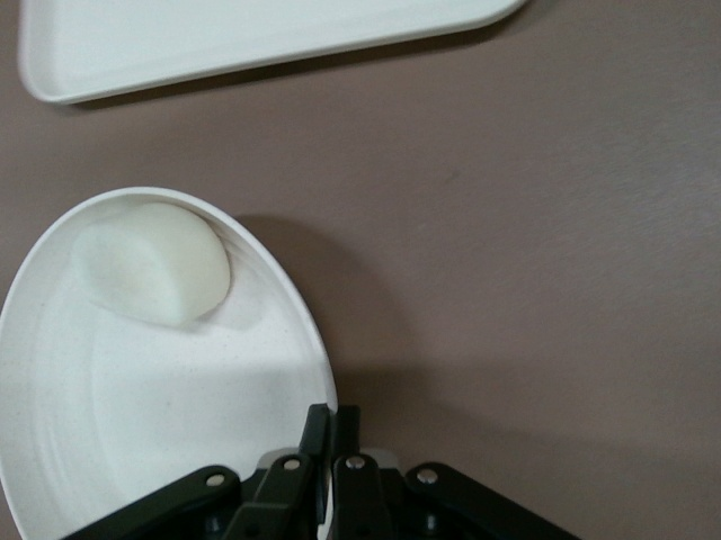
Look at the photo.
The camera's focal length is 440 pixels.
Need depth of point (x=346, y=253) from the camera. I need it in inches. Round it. Around 8 inches
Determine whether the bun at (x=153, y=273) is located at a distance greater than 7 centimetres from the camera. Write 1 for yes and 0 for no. 1
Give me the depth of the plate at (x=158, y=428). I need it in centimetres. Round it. Around 21 centimetres
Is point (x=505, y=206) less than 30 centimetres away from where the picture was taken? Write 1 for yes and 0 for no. 1
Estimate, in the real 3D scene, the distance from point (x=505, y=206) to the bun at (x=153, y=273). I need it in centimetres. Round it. Around 14 centimetres
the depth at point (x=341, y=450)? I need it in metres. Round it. Around 0.13 metres
